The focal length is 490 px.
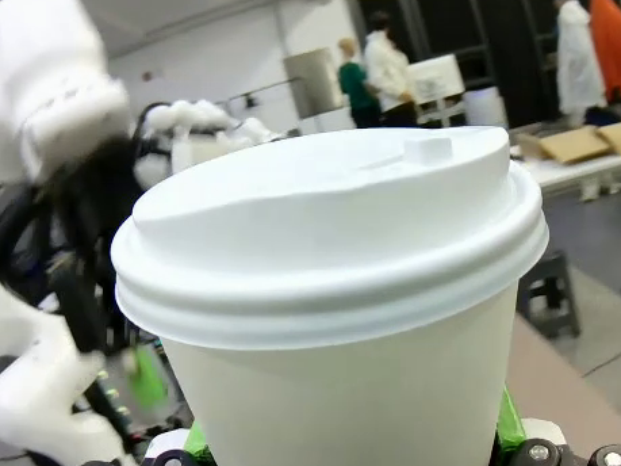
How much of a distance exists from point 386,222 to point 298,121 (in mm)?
6390

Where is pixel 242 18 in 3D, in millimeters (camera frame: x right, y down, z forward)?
(-889, -2764, 5932)

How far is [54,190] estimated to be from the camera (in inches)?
11.31

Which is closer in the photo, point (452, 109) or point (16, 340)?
point (16, 340)

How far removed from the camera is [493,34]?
20.215 feet

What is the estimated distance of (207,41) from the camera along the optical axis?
19.525ft

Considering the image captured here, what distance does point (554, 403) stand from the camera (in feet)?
1.93

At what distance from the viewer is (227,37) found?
5971 mm

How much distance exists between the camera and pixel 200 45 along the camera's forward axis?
595.0 cm

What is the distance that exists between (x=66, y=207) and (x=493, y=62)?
695.2 cm

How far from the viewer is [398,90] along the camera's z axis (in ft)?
13.21

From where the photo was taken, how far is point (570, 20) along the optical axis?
2.97m

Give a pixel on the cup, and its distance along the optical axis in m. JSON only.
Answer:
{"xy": [336, 328], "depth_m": 0.064}

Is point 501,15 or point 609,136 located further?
point 501,15

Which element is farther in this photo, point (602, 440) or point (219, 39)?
point (219, 39)

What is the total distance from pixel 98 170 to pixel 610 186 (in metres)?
4.26

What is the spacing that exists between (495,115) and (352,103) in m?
1.41

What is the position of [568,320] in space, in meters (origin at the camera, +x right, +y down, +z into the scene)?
(1.204, 0.398, 2.062)
